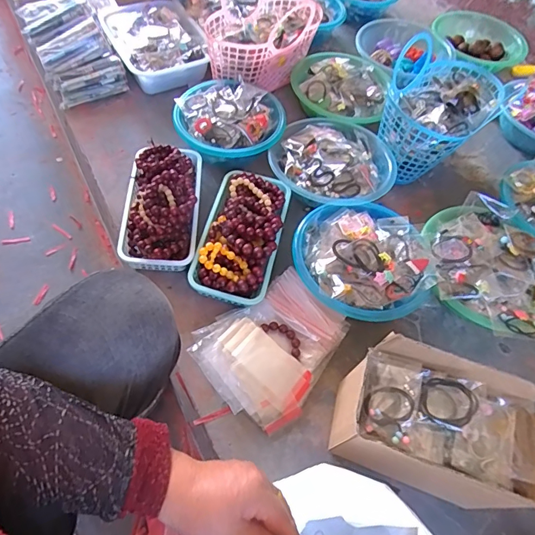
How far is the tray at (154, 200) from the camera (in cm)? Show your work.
Edge pixels: (173, 147), (152, 271)
True size ≈ 22.2 cm
Apparent size = √((173 - 152)² + (271 - 147)²) = 126 px
Focal length ≈ 420 px
Distance from the camera = focal length × true size / apparent size = 420 × 22.2 / 126 = 74.0 cm
